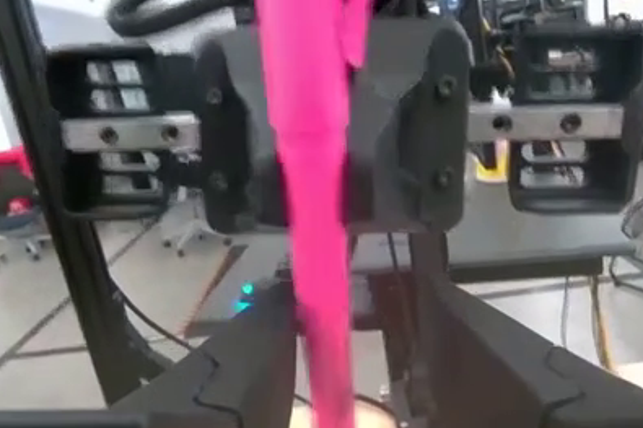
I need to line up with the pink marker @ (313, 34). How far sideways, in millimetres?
11 mm to the left

